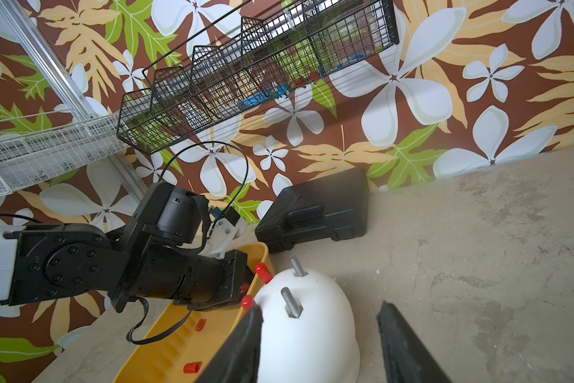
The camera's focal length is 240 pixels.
Relative to the gripper, the yellow tray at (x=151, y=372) is on the left.
Centering the tool tip on the white ball calls for a sideways translation of 0.4 in to the left.
From the lens, the yellow tray is about 12.9 in away.
Looking down the gripper's axis, the fingertips are behind the white ball by 2.4 in.
